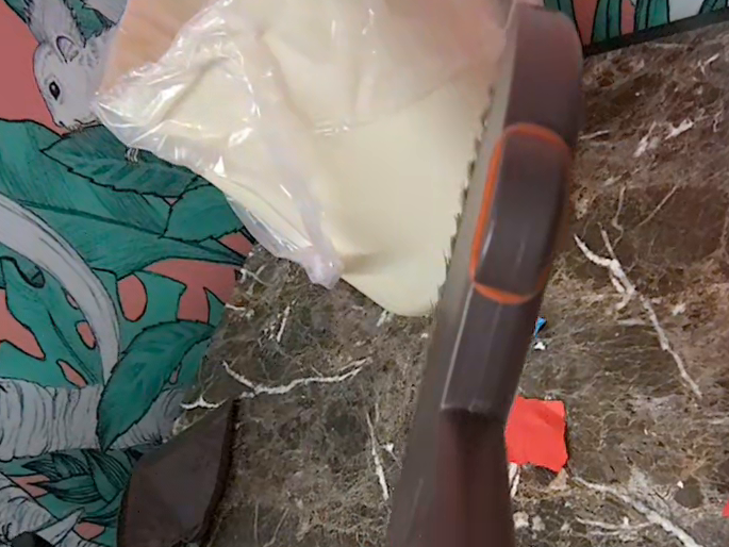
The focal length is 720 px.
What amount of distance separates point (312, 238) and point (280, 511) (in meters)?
0.237

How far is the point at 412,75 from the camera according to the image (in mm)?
442

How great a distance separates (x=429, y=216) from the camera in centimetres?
50.7

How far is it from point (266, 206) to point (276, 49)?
0.107 m

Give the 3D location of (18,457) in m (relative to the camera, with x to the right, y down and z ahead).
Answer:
(-0.354, 0.185, 0.776)

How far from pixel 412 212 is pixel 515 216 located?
0.390 metres

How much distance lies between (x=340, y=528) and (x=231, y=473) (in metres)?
0.179

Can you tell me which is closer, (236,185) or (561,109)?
(561,109)

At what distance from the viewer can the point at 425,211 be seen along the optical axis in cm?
50.4

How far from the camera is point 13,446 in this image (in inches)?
30.43

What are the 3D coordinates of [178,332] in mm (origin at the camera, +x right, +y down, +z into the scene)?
(-216, 74, 893)

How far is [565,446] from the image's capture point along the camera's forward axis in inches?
17.08

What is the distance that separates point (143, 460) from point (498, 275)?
2.497ft

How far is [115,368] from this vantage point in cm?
84.5

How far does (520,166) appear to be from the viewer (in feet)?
0.370

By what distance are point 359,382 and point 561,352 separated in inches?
7.89

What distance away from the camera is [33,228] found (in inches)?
31.68

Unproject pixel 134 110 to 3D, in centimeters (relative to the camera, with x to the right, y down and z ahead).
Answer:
(-12.7, -8.0, 45.8)

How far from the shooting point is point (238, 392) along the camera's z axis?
2.465ft
